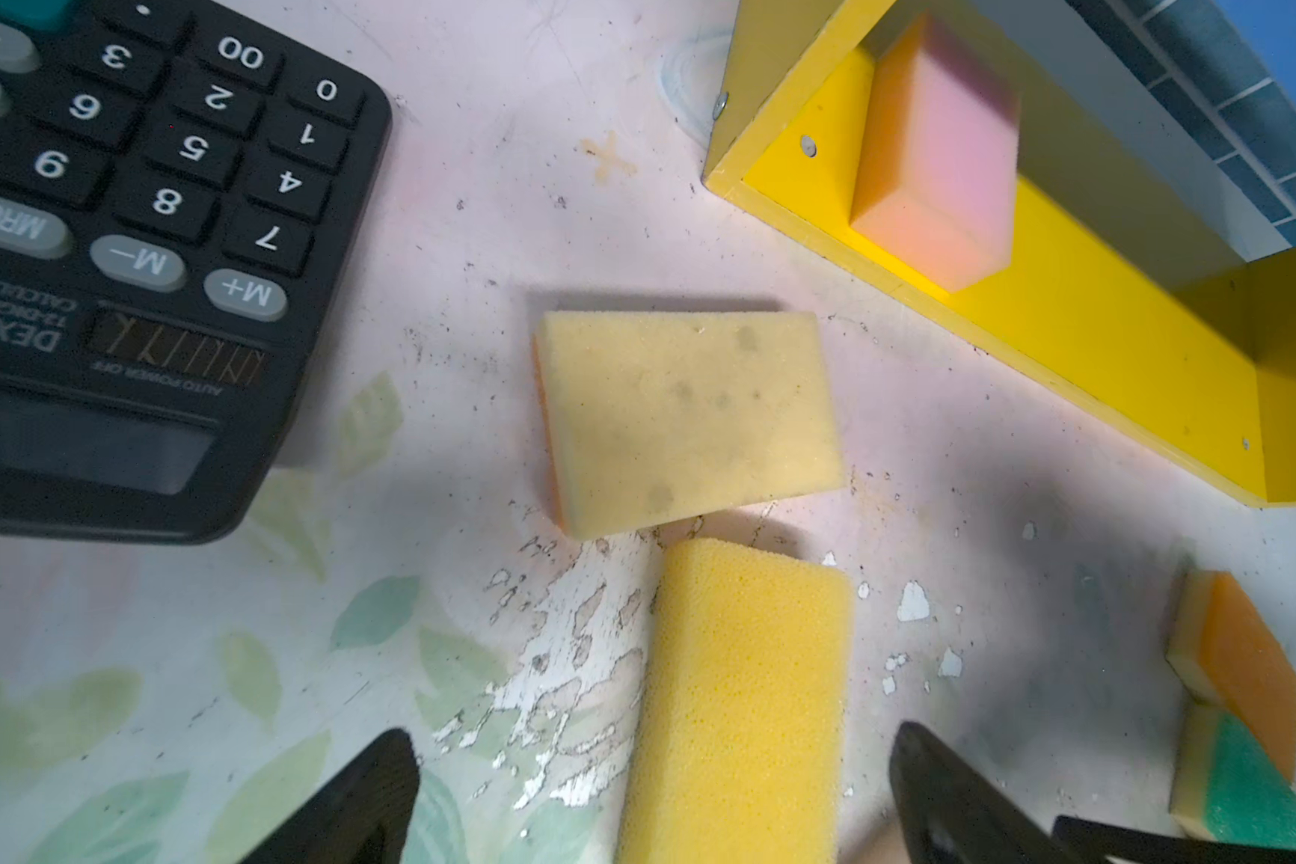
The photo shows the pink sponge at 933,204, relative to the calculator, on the right.
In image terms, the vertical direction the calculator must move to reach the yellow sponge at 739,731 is down.
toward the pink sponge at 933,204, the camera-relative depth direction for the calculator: farther
